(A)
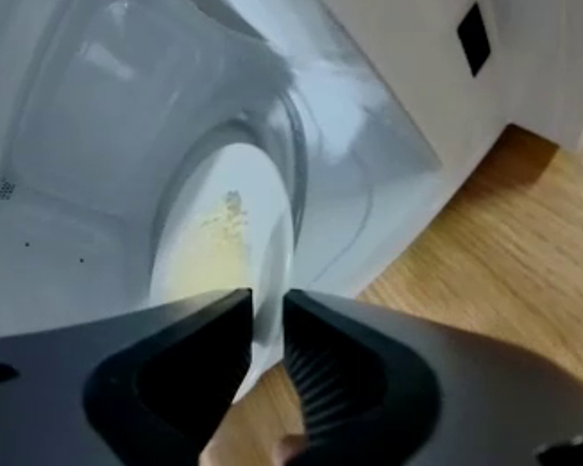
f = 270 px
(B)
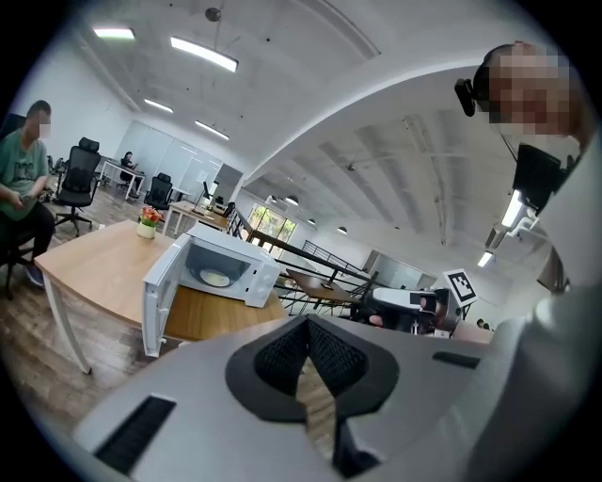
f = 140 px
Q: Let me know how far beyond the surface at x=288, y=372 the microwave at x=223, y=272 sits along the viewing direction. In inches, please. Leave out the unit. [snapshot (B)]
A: 26.1
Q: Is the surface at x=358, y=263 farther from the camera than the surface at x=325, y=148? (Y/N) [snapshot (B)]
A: Y
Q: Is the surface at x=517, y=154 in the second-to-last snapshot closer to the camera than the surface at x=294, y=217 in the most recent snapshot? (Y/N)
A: Y
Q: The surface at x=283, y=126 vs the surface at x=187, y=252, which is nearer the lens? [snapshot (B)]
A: surface at x=187, y=252
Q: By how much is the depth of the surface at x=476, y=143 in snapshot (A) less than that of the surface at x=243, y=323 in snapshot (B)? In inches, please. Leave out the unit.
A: 17.4
